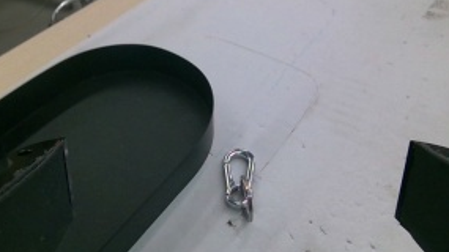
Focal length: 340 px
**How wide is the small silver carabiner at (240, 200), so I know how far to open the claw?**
I'd estimate 2 centimetres.

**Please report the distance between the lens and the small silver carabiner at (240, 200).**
23 centimetres from the camera.

